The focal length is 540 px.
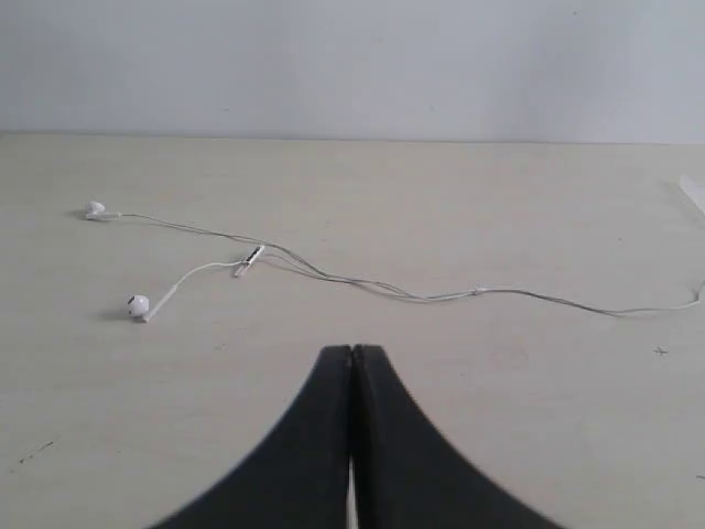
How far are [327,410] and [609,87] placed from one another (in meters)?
0.729

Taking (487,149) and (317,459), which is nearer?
(317,459)

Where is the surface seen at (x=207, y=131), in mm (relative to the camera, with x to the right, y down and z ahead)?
(-174, -131, 659)

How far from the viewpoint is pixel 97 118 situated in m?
0.637

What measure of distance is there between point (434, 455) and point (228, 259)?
1.307 feet

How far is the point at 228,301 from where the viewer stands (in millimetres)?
410

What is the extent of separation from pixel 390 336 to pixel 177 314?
154 mm

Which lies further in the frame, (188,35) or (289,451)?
(188,35)

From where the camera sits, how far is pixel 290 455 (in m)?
0.075

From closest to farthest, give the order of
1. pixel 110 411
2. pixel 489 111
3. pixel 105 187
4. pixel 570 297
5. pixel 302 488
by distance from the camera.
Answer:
pixel 302 488 < pixel 110 411 < pixel 570 297 < pixel 105 187 < pixel 489 111

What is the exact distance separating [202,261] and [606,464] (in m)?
0.323

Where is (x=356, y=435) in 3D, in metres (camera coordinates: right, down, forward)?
(0.001, 0.035, 0.097)

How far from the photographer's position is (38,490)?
10.89 inches

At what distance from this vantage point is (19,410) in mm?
313

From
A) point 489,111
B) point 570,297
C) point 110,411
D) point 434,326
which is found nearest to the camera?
point 110,411

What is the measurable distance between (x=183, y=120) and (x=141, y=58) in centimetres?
8.0

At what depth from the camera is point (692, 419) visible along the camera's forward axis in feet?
1.146

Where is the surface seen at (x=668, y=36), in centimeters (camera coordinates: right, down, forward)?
(38.8, -24.8, 67.0)

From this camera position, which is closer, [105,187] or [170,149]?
[105,187]

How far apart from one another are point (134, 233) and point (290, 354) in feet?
0.663

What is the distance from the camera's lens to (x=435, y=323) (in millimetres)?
408

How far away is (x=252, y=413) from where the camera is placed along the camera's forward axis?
32.6cm

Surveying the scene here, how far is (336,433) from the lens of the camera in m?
0.081
